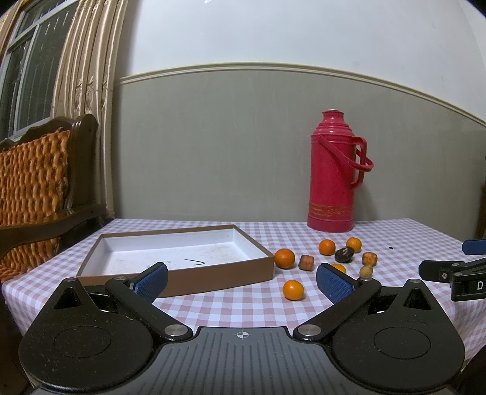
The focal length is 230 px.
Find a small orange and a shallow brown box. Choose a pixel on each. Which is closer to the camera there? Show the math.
Small orange: pixel (292, 290), depth ≈ 31.4 cm
Shallow brown box: pixel (124, 252), depth ≈ 46.6 cm
Comparison: 31.4 < 46.6
Closer to the camera: small orange
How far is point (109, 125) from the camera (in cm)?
70.2
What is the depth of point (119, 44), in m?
0.689
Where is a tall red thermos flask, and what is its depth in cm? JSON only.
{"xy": [334, 181], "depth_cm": 60.6}
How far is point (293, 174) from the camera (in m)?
0.756
